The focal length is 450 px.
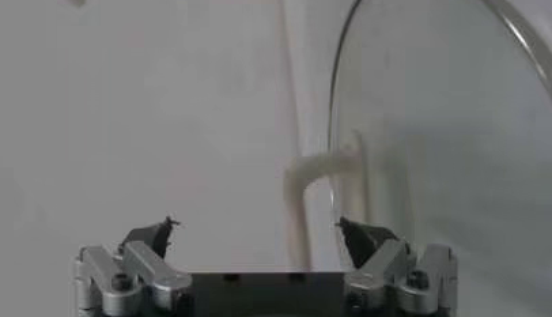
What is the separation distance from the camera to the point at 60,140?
1.637ft

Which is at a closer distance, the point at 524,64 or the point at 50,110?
the point at 524,64

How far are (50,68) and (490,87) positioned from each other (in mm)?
470

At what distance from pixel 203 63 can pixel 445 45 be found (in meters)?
0.371

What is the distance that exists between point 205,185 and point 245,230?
2.92 inches

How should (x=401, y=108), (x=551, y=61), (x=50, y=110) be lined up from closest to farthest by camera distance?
(x=551, y=61) → (x=401, y=108) → (x=50, y=110)

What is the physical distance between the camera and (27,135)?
19.28 inches

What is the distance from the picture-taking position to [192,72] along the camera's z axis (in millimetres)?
530

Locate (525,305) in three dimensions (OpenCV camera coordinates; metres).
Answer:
(0.094, 0.055, 0.182)

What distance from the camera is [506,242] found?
187 mm

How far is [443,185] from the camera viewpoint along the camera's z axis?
227 millimetres

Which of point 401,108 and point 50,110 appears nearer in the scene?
point 401,108

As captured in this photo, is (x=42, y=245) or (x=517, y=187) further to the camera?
(x=42, y=245)

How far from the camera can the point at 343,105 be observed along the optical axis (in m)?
0.353

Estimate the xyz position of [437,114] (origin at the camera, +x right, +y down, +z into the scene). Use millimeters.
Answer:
(77, -21, 223)

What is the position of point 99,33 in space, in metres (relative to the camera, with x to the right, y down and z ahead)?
(-0.208, -0.147, 0.501)

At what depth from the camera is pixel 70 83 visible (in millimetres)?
497

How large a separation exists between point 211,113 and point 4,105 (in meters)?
0.239

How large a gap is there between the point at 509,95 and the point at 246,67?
0.401 metres

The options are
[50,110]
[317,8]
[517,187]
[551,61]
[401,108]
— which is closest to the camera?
[551,61]

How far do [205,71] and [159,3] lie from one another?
9.8cm

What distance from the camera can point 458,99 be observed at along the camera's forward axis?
0.660 ft

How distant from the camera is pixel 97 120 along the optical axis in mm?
508
